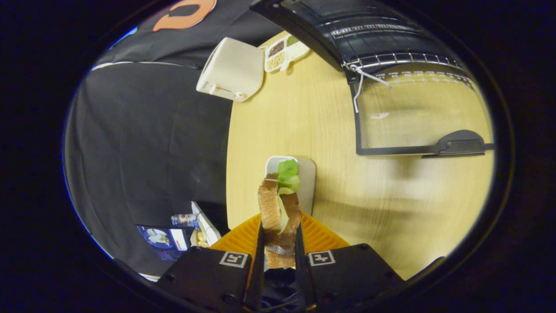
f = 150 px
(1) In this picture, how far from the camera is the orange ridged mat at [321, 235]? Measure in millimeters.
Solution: ~92 mm.
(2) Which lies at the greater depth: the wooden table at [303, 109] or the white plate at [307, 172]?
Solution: The wooden table.
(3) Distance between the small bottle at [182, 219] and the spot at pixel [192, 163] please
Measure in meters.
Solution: ~0.516 m.
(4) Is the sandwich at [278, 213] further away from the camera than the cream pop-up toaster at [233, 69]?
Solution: Nope.
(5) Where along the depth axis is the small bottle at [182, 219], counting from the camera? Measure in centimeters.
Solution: ~82.0 cm.
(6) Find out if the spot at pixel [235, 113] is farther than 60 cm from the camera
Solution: Nope.
